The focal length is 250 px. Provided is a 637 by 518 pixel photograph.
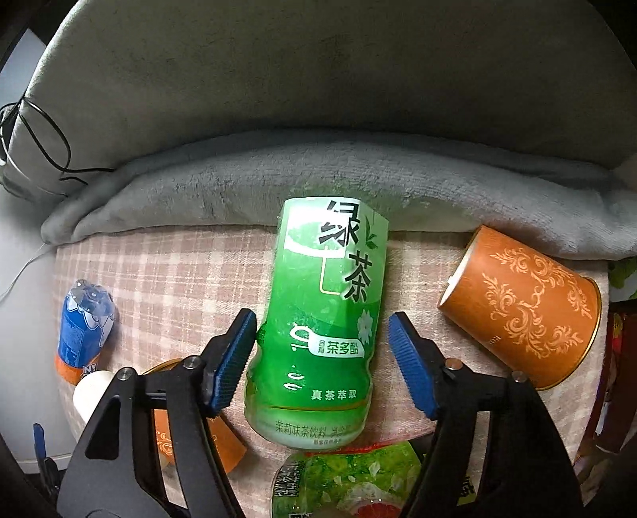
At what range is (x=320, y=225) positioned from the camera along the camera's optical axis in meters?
0.109

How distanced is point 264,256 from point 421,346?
0.124 metres

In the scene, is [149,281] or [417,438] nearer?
[417,438]

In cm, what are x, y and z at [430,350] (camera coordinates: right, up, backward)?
(4.2, -3.8, -8.1)

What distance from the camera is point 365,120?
12.7 cm

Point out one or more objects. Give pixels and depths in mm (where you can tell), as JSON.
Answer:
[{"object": "orange patterned cup", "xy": [526, 307], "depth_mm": 78}, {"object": "green tea cup", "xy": [323, 318], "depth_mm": 100}, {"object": "grapefruit-print cup", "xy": [350, 482]}, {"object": "grey blanket roll", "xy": [318, 179], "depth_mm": 127}]

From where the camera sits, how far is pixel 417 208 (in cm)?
11.8

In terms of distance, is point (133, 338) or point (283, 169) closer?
point (283, 169)

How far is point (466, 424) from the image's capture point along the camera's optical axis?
4.6 cm

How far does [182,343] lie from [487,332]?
0.216 metres

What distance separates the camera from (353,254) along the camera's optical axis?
0.347ft

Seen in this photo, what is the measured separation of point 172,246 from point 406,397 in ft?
0.738

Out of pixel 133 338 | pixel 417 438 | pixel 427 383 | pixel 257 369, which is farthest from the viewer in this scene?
pixel 133 338

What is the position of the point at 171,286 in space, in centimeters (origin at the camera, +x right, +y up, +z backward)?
(-13.2, -3.1, -18.7)

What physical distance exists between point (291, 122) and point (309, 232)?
7.4 cm

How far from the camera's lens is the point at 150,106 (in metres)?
0.104

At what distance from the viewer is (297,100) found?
114mm

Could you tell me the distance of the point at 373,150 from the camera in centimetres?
11.9
